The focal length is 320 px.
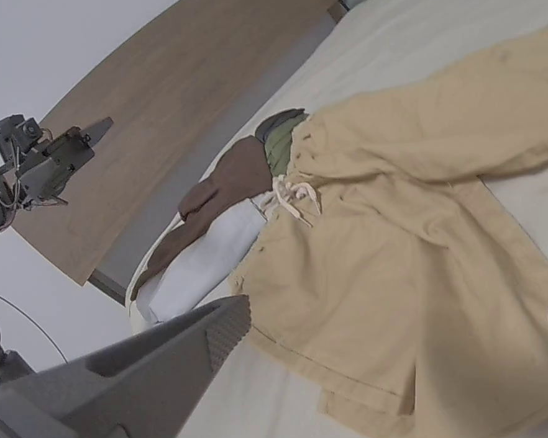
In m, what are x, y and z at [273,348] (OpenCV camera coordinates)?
(-0.006, 0.128, 0.331)

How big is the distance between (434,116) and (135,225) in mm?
988

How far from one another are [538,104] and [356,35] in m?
0.819

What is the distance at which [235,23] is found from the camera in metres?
1.109

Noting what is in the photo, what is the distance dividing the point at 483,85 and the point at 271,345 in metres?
0.341

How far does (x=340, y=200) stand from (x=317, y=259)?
0.071 metres

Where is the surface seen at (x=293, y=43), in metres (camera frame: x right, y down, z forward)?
(0.043, -0.696, 1.197)

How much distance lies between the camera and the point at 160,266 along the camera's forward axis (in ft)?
2.197

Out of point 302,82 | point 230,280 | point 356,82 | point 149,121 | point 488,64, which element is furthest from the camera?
point 149,121

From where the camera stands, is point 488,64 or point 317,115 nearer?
point 488,64

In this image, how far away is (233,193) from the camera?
1.994ft

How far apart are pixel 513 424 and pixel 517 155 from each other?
0.178m

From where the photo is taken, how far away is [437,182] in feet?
0.853

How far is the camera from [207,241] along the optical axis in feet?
1.926

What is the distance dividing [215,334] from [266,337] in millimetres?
266

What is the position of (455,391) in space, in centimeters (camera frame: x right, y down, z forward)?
(9.4, 10.6, 16.1)

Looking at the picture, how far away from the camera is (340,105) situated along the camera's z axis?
46.7 cm

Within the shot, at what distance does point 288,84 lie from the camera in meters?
1.037

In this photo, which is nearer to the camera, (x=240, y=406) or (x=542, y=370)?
(x=542, y=370)

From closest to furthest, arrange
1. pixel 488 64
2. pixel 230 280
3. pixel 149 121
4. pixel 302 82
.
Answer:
pixel 488 64, pixel 230 280, pixel 302 82, pixel 149 121

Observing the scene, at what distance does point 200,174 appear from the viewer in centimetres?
111.8

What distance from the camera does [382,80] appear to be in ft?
1.710

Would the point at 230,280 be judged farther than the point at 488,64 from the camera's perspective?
Yes
